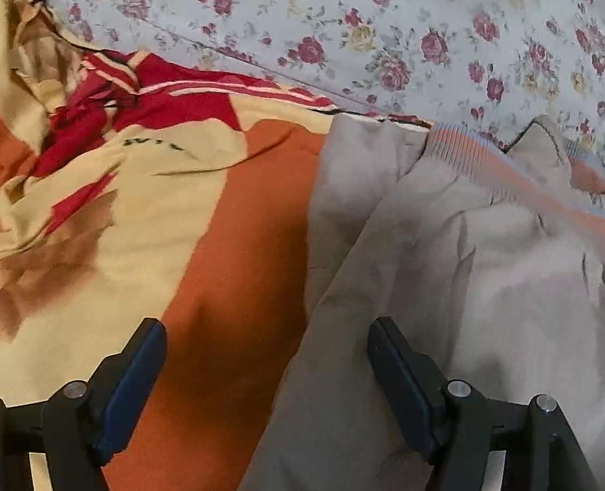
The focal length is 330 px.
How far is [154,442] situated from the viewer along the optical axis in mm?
117

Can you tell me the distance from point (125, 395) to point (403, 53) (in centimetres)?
30.1

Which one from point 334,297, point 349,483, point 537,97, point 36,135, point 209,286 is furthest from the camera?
point 537,97

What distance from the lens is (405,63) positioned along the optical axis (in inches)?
9.81

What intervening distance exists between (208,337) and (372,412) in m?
0.09

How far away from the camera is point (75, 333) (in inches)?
5.22

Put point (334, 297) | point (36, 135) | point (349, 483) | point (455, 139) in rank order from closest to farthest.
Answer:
point (349, 483), point (334, 297), point (455, 139), point (36, 135)

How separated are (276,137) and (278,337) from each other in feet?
0.48

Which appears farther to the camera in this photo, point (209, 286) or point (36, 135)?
point (36, 135)

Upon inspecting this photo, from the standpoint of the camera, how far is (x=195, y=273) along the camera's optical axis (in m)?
0.17

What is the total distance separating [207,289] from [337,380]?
0.279 ft

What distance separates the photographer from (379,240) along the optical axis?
0.14 m

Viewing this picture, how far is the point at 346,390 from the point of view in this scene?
0.10 meters

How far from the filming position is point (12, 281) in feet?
0.49

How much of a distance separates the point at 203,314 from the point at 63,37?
374mm

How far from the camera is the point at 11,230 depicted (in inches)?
6.25

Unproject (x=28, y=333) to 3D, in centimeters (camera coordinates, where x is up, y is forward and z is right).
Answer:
(-4.8, 12.4, -14.0)

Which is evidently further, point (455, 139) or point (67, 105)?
point (67, 105)

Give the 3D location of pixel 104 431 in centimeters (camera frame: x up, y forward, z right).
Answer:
(-4.4, 5.8, -4.4)

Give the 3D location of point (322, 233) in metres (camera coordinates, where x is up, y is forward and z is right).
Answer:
(0.006, 0.165, 0.010)

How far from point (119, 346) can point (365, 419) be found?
0.12 meters

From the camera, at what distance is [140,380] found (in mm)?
83

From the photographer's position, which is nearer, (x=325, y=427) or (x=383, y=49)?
(x=325, y=427)
